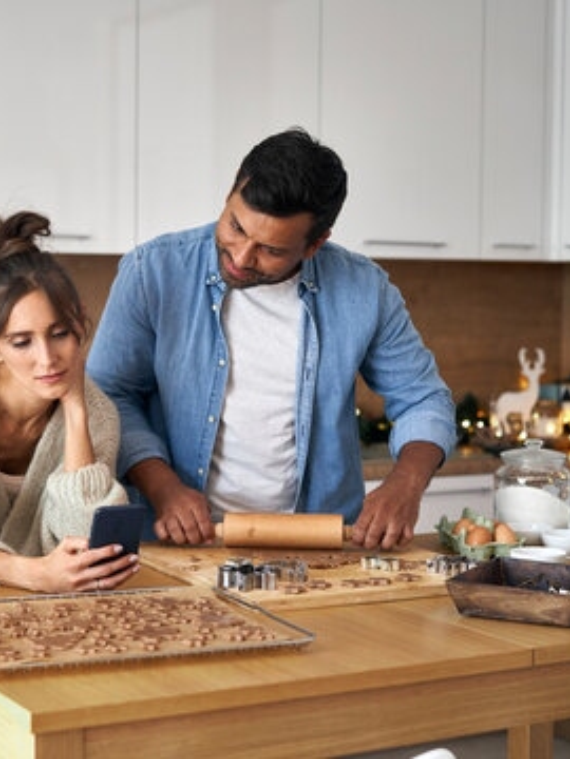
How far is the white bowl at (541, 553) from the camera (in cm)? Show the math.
Endpoints: (509, 551), (566, 556)
Physical size ≈ 8.8 cm
Apparent size = √((566 - 509)² + (556 - 551)²) = 57 px
Focal length ≈ 1290 px
Distance from the camera = focal length × physical size / apparent size = 1290 × 8.8 / 57 = 199.2 cm
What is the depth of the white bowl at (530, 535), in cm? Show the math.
Endpoints: (508, 527), (549, 528)
Physical size ≈ 7.0 cm
Apparent size = √((549 - 508)² + (528 - 527)²) = 41 px
Distance from the camera = focal length × physical size / apparent size = 1290 × 7.0 / 41 = 220.2 cm
